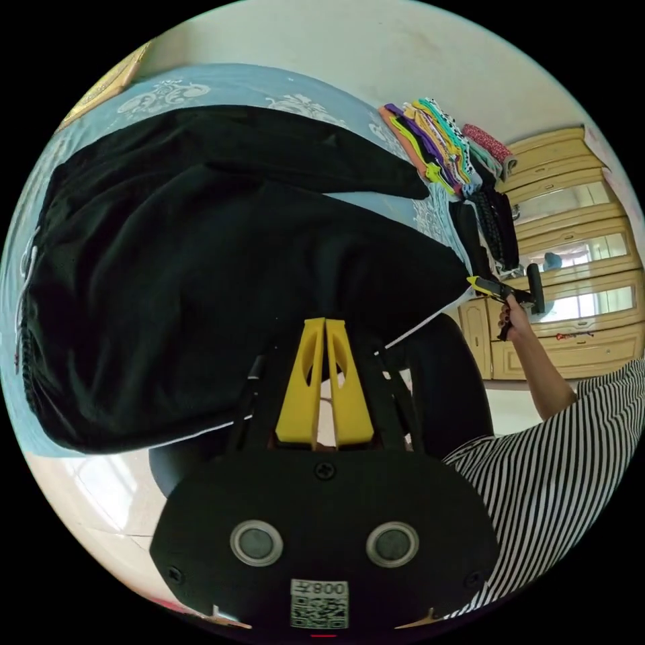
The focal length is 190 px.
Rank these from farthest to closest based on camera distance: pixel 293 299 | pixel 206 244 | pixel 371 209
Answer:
pixel 371 209 > pixel 293 299 > pixel 206 244

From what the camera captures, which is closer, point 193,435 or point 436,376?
point 193,435

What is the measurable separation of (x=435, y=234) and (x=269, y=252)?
1.754 feet

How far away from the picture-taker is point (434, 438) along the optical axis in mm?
317

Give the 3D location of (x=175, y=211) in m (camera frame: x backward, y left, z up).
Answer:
(-0.142, 0.159, 0.123)

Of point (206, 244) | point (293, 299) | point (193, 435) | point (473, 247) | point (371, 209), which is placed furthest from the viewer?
point (473, 247)

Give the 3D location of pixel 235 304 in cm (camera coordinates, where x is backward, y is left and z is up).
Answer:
(-19.0, 9.5, 2.4)

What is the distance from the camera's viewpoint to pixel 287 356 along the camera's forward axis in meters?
0.09

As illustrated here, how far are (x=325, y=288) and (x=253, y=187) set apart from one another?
16.9cm

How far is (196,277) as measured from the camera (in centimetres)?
16.7

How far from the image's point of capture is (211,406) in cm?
15.9

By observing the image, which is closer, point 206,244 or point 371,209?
point 206,244

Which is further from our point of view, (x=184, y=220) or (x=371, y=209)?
(x=371, y=209)

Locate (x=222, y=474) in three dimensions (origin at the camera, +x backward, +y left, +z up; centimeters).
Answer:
(-4.3, 3.2, -4.6)

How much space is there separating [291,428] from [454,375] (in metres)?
0.45

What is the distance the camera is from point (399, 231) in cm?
34.9

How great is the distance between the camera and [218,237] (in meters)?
0.18

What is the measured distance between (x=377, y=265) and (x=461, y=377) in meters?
0.32

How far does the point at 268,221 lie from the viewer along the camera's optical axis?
0.21 m

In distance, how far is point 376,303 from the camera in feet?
0.96

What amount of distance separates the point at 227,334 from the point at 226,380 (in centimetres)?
4.8

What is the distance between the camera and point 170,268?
0.15 meters

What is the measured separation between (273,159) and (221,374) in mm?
321
